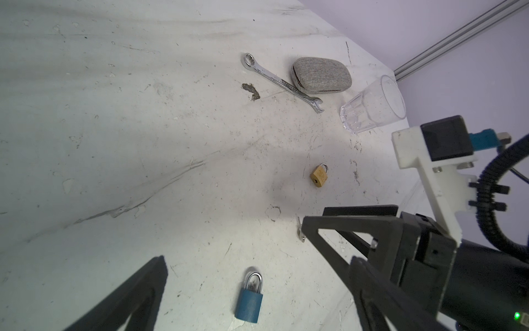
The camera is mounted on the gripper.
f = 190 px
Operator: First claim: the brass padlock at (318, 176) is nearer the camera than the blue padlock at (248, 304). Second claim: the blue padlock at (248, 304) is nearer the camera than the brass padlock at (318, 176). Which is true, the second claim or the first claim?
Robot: the second claim
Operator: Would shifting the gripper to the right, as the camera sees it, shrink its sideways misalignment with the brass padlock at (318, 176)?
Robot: yes
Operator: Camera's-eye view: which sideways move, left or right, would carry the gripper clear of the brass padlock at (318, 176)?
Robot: left
